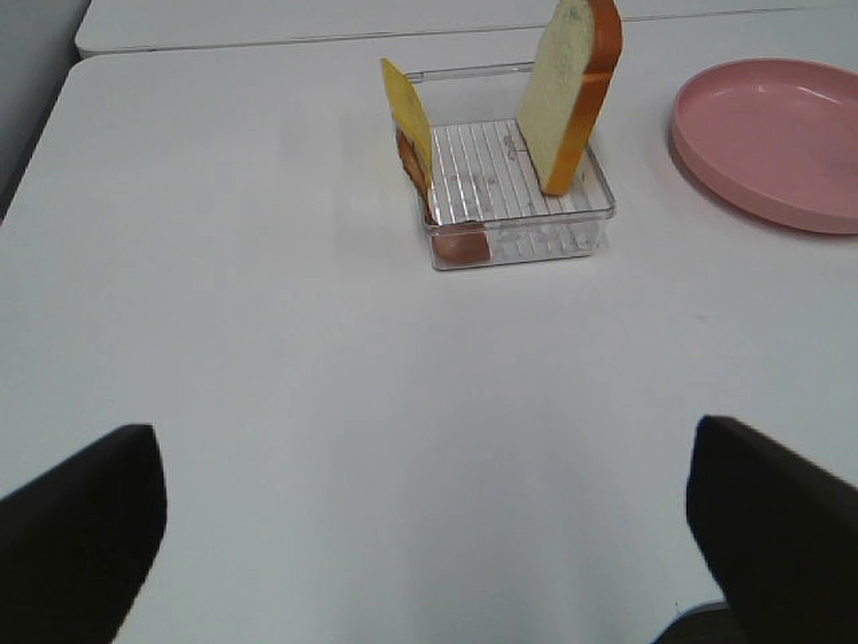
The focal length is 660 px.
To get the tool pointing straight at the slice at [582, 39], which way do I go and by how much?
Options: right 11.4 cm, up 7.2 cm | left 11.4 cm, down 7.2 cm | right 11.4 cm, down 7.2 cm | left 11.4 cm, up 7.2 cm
right 11.4 cm, up 7.2 cm

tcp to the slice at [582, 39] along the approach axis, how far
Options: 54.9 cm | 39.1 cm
39.1 cm

